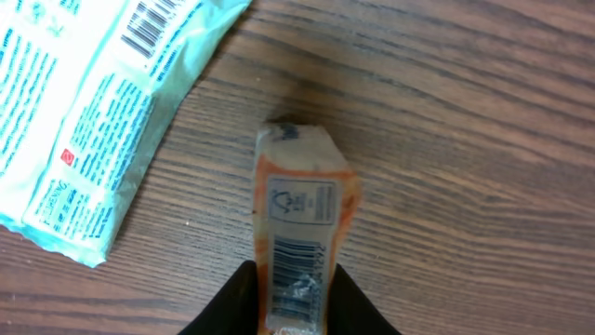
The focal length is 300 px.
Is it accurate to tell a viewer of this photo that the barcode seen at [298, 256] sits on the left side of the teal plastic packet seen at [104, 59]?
no
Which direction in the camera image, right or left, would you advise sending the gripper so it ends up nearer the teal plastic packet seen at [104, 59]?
left
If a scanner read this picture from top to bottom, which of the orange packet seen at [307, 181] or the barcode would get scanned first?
the orange packet
